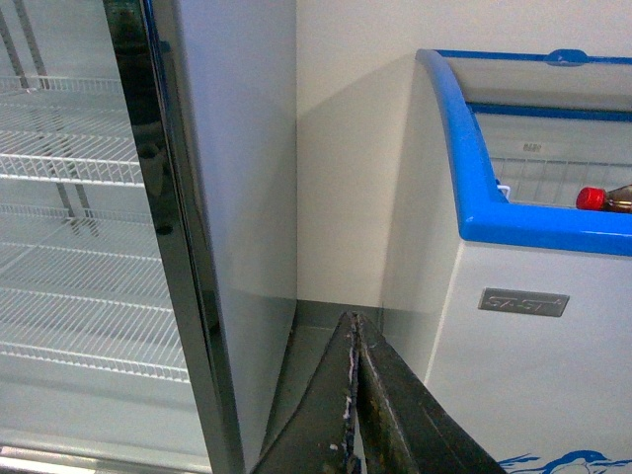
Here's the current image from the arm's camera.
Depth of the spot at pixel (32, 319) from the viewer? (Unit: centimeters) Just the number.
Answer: 72.5
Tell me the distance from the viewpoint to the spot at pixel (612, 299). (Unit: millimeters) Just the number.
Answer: 323
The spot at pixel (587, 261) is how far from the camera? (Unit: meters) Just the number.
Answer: 0.306
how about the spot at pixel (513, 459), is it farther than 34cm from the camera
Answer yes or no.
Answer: yes
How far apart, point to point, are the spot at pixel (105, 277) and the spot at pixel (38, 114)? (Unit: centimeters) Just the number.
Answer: 33.2
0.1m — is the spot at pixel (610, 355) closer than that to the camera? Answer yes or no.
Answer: no
